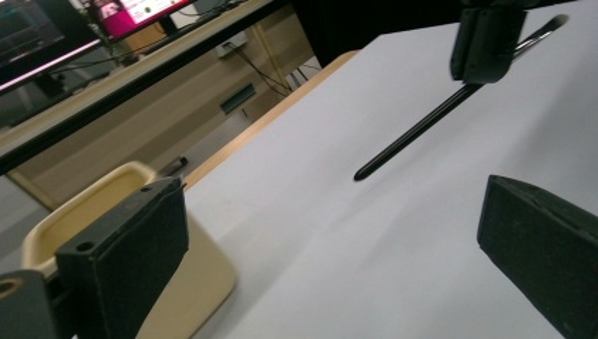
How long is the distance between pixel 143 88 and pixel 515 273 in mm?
1138

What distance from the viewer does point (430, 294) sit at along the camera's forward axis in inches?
6.91

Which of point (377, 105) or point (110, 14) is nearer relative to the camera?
point (377, 105)

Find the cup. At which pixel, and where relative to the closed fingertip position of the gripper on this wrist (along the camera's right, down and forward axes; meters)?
(203, 281), offset (-0.077, 0.072, 0.102)

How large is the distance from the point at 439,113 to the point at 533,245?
13.7 centimetres

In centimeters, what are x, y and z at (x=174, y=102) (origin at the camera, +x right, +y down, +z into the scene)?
(-57.4, -30.6, 139.5)

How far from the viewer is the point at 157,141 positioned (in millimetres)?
1393

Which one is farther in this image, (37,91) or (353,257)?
(37,91)

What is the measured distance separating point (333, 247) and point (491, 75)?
6.03 inches

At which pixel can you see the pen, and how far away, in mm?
(423, 127), 195 mm

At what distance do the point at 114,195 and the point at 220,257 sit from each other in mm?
95

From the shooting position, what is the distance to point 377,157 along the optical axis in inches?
7.90

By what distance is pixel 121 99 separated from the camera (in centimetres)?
98.4

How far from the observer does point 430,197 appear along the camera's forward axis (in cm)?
23.2

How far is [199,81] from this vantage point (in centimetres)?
144.3

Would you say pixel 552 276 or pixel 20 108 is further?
pixel 20 108

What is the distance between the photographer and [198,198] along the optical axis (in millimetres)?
387

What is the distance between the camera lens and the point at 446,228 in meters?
0.205

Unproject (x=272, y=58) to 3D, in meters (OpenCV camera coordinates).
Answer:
(-0.146, -0.604, 1.667)
